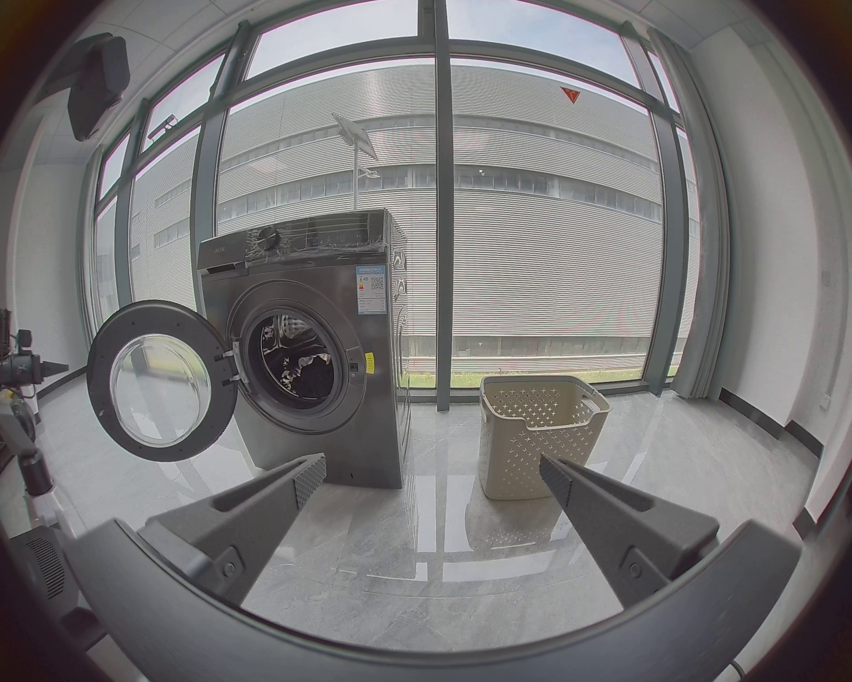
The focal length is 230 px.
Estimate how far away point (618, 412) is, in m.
1.04
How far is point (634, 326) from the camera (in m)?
1.15
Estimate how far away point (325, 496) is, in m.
0.64
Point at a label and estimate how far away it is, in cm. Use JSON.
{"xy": [368, 275], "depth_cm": 49.0}
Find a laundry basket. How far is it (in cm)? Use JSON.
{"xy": [534, 418], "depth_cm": 78.9}
